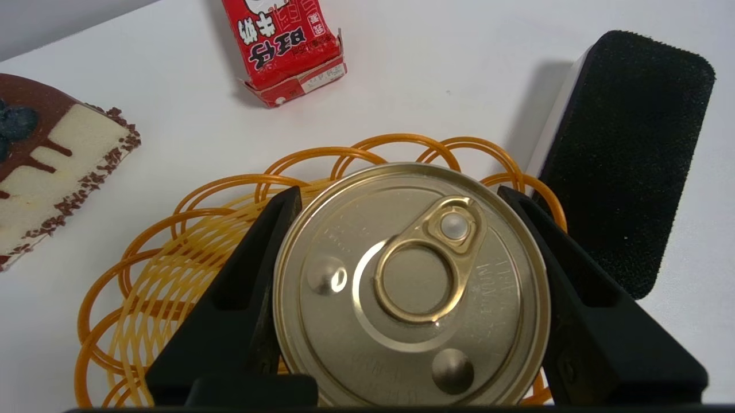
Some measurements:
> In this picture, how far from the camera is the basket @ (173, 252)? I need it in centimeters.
Roughly 15.4 centimeters
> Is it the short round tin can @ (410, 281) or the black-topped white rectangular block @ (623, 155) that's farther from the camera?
The black-topped white rectangular block
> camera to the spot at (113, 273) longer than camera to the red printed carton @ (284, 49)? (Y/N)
N
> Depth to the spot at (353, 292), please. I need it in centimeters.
Roughly 8.4 centimeters
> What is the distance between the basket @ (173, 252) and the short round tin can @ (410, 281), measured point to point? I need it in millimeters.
Roughly 114 millimeters
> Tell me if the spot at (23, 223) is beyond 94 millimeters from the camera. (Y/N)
Y
